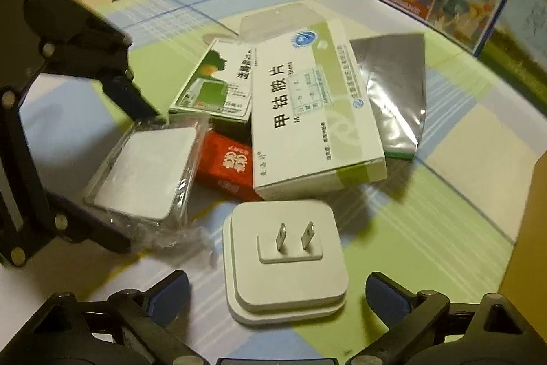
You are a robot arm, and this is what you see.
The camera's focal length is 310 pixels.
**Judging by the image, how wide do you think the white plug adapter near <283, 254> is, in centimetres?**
~5.9 cm

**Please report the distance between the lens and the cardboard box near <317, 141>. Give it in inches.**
~6.2 in

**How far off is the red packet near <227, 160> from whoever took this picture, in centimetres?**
~18.0 cm

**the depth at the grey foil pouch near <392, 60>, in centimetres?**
~22.7 cm

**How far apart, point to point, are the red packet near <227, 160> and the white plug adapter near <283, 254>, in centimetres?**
~7.0 cm

